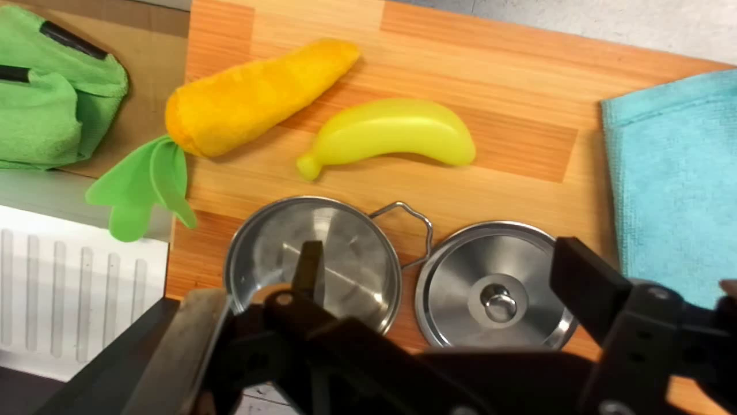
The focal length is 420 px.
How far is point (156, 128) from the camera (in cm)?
35.1
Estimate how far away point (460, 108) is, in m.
0.24
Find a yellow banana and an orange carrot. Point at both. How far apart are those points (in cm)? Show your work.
Yellow banana: pixel (391, 132), depth ~ 22.4 cm
Orange carrot: pixel (259, 98), depth ~ 21.8 cm
Offset in the image plane ~ 7.1 cm
Depth offset = 22.4 - 21.8 = 0.6 cm
Distance = sqrt(offset in the image plane**2 + depth offset**2) = sqrt(7.1**2 + 0.6**2) = 7.1 cm
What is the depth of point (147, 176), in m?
0.24
